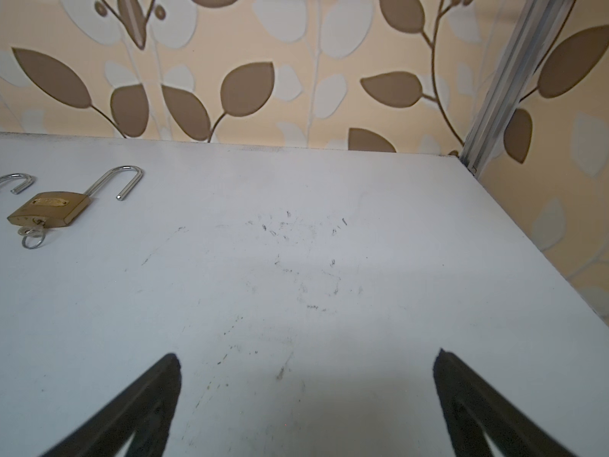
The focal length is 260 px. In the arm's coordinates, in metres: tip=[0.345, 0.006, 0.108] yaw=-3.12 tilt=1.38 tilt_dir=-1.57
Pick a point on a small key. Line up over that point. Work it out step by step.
Small key: at (31, 235)
Spot straight below the gripper: (295, 449)
Error right in the image ≈ -0.285 m
Error up in the image ≈ 0.168 m
Image right, in the arm's axes = (cos(yaw), sin(yaw)) = (cos(-3.12), sin(-3.12)) = (-1.000, -0.022)
Image up, in the arm's axes = (-sin(yaw), cos(yaw)) = (0.022, -1.000)
Move = error right × image right + error up × image up = -0.285 × (-1.000, -0.022) + 0.168 × (0.022, -1.000) = (0.289, -0.162) m
Goal = tip + move = (0.345, 0.006) + (0.289, -0.162) = (0.634, -0.156) m
Length of the move = √(0.289² + (-0.162)²) = 0.331 m
Lined up already (within 0.02 m)? 0.331 ≥ 0.02, so no
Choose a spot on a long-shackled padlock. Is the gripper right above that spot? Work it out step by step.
Long-shackled padlock: at (48, 210)
Spot straight below the gripper: (295, 449)
Error right in the image ≈ -0.282 m
Error up in the image ≈ 0.194 m
Image right, in the arm's axes = (cos(yaw), sin(yaw)) = (cos(-3.12), sin(-3.12)) = (-1.000, -0.022)
Image up, in the arm's axes = (-sin(yaw), cos(yaw)) = (0.022, -1.000)
Move = error right × image right + error up × image up = -0.282 × (-1.000, -0.022) + 0.194 × (0.022, -1.000) = (0.286, -0.188) m
Goal = tip + move = (0.345, 0.006) + (0.286, -0.188) = (0.631, -0.182) m
Length of the move = √(0.286² + (-0.188)²) = 0.342 m
Lined up (within 0.02 m)? 0.342 ≥ 0.02, so no
